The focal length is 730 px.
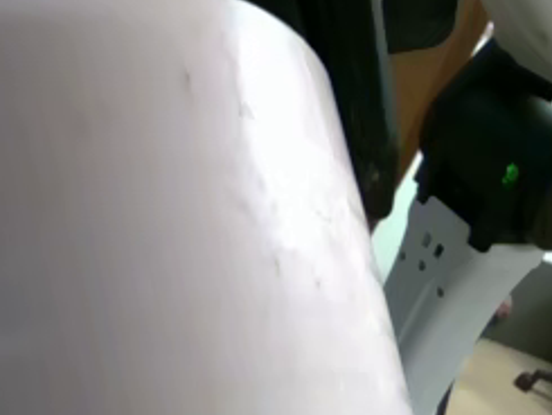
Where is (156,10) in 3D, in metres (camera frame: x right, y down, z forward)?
(-0.012, -0.019, 0.071)

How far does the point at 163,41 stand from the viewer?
69 mm

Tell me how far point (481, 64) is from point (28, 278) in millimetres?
373

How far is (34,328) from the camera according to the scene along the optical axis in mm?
59

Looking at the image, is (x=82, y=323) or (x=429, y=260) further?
(x=429, y=260)

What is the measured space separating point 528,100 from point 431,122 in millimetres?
52

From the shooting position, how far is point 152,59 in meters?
0.068

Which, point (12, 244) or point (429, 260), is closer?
point (12, 244)

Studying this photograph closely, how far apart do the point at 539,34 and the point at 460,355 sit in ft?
0.636

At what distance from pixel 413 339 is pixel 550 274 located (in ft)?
8.105

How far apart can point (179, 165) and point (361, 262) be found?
24 mm

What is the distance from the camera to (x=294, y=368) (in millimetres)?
67

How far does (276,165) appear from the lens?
0.234 ft

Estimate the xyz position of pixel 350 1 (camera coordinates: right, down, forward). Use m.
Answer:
(0.010, -0.029, 0.103)

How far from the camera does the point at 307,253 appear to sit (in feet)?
0.230

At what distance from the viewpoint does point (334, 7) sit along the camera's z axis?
0.340 ft

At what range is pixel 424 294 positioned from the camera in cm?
41.5

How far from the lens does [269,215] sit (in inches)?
2.68

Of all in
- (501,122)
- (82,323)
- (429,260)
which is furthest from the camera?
(429,260)

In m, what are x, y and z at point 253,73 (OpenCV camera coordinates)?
(-0.002, -0.013, 0.074)

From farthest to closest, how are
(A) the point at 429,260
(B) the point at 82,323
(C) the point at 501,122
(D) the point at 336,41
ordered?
(A) the point at 429,260, (C) the point at 501,122, (D) the point at 336,41, (B) the point at 82,323

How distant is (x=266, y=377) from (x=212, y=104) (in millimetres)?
26

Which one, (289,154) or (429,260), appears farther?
(429,260)
